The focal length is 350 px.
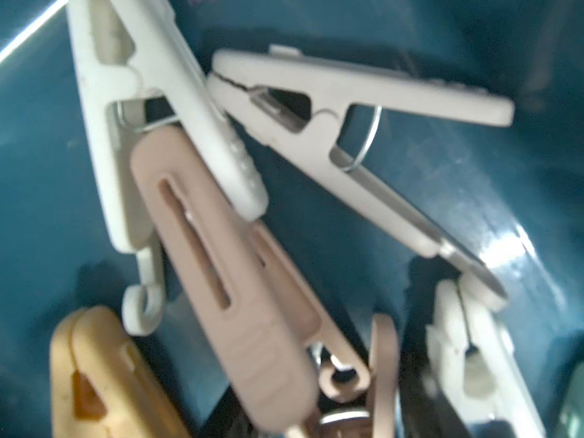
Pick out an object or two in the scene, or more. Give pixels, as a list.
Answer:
- mauve clothespin [232, 283]

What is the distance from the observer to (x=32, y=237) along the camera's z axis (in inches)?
3.88

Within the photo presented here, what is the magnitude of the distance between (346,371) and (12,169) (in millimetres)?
97

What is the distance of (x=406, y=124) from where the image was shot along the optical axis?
78 mm

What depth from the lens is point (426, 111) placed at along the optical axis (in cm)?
6.1

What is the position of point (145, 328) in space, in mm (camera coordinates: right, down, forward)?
(-34, 23, 90)

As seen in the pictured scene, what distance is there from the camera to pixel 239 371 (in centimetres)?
6.7

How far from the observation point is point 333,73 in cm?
6.1

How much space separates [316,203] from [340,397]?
0.047 metres

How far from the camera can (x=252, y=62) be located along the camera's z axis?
0.063 m

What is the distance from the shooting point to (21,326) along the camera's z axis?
0.107 meters

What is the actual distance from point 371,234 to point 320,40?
0.044 metres

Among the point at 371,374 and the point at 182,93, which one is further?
the point at 371,374

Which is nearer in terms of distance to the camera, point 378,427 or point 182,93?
point 182,93

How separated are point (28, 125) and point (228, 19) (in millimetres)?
55

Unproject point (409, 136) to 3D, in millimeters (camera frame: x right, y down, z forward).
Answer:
(28, -18, 79)

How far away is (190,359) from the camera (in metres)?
0.105
